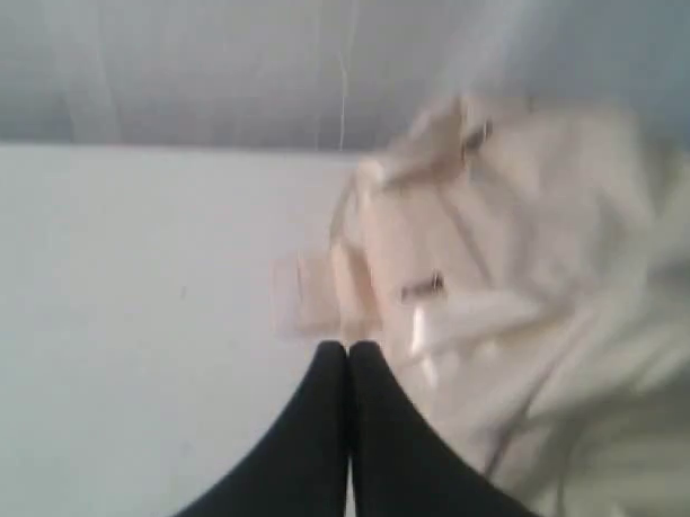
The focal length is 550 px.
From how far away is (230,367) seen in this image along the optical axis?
44.5 centimetres

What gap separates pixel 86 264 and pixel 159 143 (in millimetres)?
232

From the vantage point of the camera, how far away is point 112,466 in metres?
0.377

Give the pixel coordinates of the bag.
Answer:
[522,269]

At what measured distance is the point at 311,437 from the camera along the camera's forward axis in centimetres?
8.1

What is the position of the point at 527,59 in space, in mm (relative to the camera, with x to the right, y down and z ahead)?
(215, -236, 653)

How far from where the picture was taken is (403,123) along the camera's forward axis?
71.3 centimetres

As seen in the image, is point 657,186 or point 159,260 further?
point 159,260

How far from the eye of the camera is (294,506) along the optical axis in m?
0.064

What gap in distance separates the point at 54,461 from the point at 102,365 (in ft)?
0.259

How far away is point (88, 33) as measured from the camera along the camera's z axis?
58.5 cm

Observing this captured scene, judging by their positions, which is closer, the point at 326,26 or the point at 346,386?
the point at 346,386

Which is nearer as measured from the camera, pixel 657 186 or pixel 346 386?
pixel 346 386

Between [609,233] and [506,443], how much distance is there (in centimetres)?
15.9

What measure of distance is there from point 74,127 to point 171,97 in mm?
128

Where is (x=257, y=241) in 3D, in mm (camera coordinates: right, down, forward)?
(-89, -17, 566)

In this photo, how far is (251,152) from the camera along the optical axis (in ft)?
2.289

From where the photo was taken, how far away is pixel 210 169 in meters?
0.657
